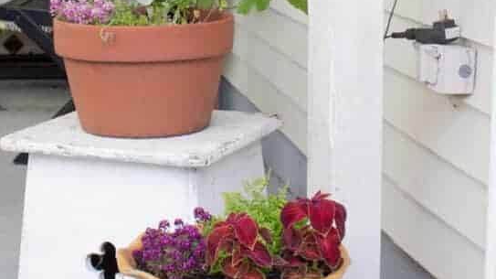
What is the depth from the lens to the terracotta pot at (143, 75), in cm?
243.9
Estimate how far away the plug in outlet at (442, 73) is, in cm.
225.6
